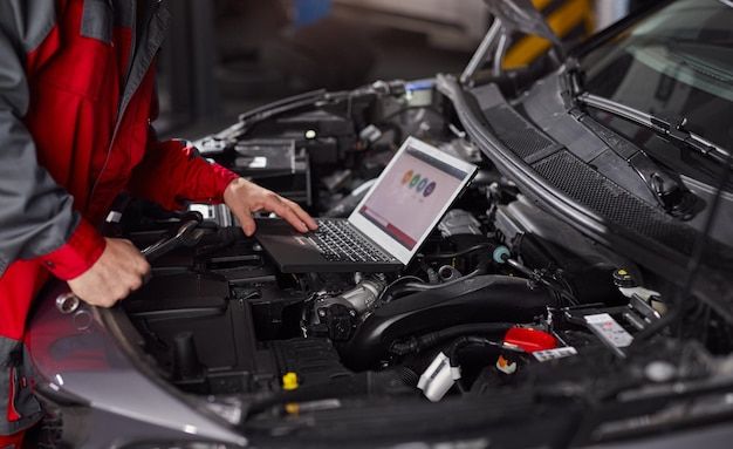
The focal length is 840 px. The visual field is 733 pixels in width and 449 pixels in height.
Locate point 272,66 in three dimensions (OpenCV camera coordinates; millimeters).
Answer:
(-685, -1148, 6066)

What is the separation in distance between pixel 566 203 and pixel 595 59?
102 cm

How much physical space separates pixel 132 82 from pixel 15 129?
1.26ft

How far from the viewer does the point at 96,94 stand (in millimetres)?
1761

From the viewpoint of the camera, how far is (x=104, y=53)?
1751mm

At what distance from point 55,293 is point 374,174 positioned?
1301mm

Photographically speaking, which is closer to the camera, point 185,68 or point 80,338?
point 80,338

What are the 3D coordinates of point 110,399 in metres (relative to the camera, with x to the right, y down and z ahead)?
(-0.45, 0.31, 1.46)

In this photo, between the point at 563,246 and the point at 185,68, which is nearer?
the point at 563,246

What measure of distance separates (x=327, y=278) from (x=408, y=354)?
33cm

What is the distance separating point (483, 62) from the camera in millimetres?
3127

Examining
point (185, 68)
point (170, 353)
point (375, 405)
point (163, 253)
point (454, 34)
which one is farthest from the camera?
point (454, 34)

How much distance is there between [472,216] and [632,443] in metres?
1.19

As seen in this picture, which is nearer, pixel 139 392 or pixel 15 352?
pixel 139 392

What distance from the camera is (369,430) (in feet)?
4.26

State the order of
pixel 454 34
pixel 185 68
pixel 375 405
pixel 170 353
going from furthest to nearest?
pixel 454 34, pixel 185 68, pixel 170 353, pixel 375 405

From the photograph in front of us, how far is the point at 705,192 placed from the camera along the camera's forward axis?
1874mm

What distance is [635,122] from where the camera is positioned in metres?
2.21

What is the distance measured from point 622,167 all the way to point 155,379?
4.02 ft

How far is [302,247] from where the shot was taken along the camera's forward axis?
6.98 ft

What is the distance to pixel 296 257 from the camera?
6.77 feet

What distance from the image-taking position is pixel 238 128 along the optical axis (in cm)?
288

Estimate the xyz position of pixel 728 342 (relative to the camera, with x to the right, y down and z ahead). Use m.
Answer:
(0.64, 0.21, 1.46)
